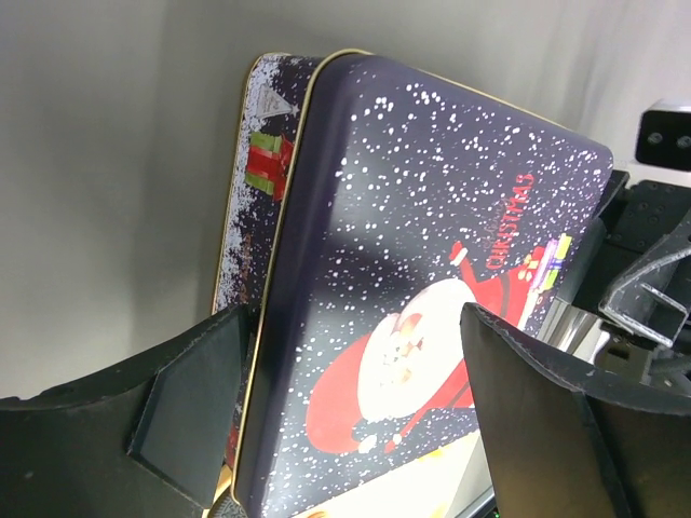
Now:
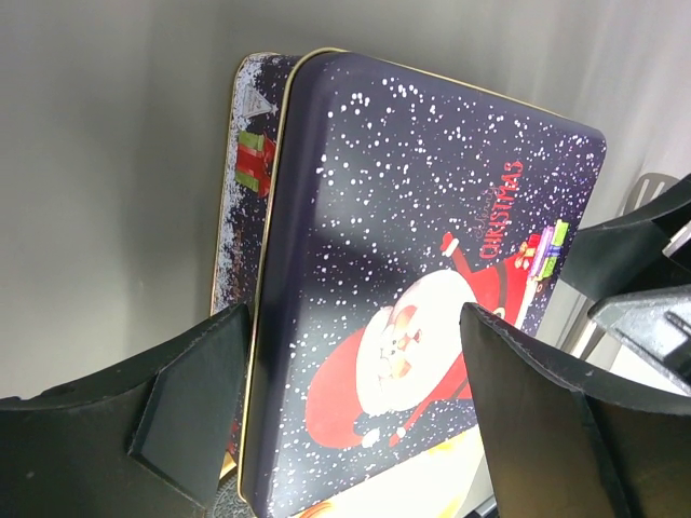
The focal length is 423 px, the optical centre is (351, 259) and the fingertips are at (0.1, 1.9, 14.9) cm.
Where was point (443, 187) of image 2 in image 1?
[456, 196]
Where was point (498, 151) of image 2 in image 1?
[511, 163]
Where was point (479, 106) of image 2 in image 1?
[497, 117]
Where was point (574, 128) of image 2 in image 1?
[585, 144]
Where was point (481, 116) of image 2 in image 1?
[498, 127]
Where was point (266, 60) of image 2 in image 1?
[283, 61]
